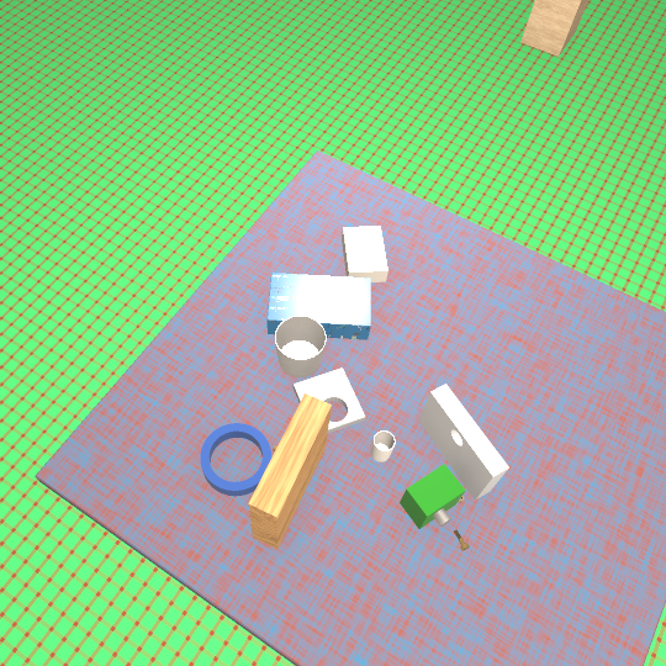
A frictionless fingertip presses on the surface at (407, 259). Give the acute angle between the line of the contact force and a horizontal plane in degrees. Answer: 90
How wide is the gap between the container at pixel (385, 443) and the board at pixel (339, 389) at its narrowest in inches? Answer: 1.6
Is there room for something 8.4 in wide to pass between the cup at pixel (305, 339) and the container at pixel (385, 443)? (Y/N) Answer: N
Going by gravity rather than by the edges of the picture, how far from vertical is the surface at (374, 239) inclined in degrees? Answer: 90
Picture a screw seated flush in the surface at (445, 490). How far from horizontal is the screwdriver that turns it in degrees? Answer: 90
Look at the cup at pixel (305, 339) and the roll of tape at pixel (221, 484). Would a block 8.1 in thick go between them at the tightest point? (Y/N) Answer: N
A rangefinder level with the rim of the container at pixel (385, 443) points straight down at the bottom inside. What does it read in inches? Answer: 1.7
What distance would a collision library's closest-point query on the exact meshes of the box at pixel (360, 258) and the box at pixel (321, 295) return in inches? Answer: 0.6
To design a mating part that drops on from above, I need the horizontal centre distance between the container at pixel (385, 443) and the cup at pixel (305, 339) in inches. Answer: 7.6
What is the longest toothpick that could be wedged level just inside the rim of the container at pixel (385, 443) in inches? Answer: 1.1
